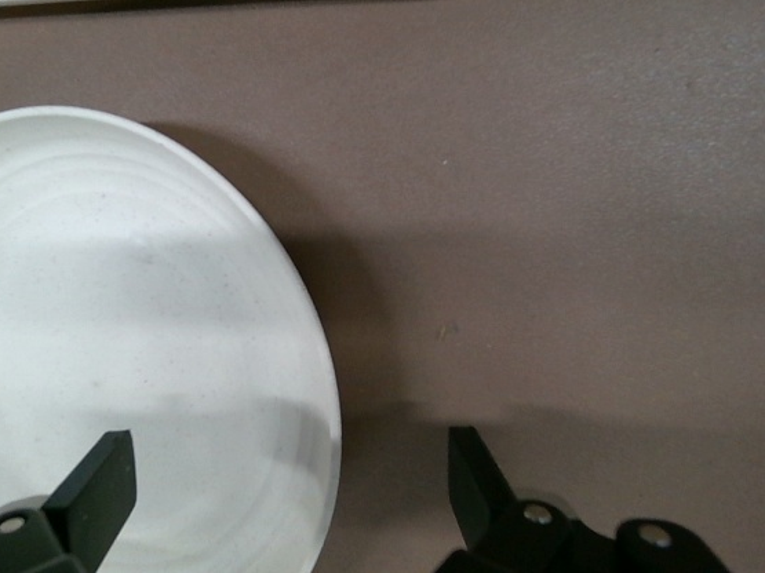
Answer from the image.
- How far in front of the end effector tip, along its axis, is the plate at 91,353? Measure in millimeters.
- 40 millimeters.
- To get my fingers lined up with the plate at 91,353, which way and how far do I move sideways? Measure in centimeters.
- Left: 7.8 centimeters.
